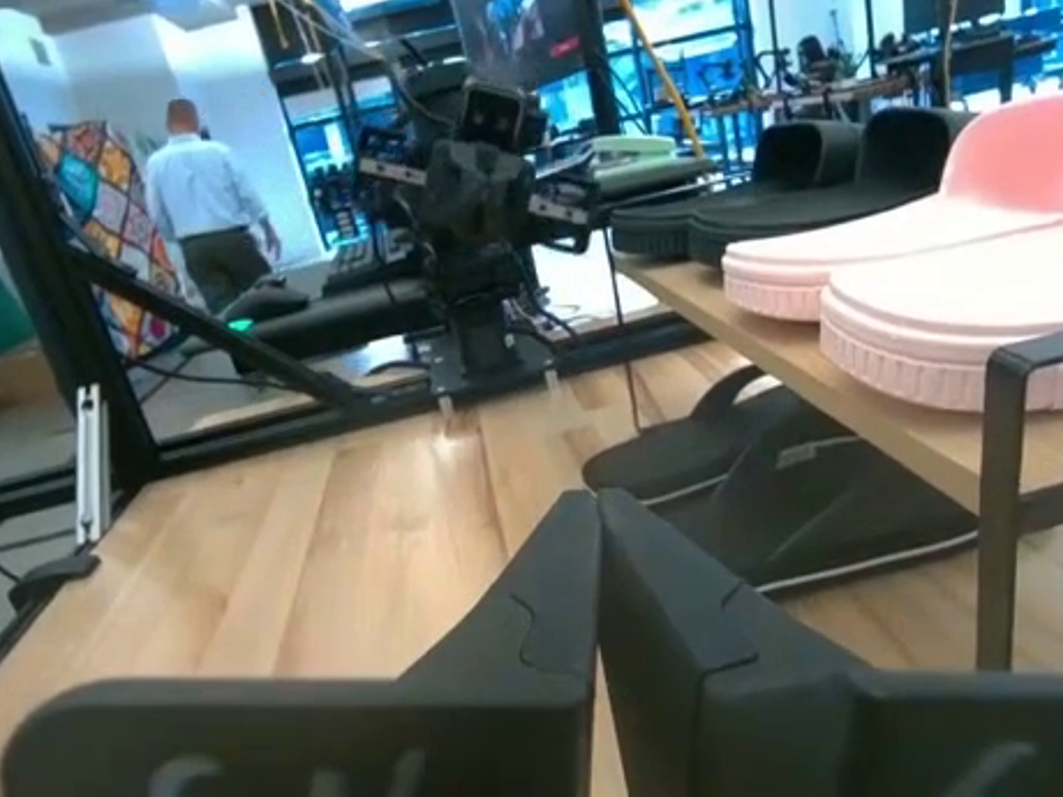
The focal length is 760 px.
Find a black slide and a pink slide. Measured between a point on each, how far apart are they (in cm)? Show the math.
Black slide: at (805, 149), depth ≈ 47.2 cm
Pink slide: at (1022, 185), depth ≈ 32.4 cm
Difference in the image plane ≈ 7.4 cm
Depth difference = 47.2 − 32.4 = 14.8 cm
Total distance = √(difference in the image plane² + depth difference²) = √(7.4² + 14.8²) = 16.5 cm
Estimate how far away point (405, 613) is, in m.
0.438
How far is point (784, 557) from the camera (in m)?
0.379
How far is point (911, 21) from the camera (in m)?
3.608
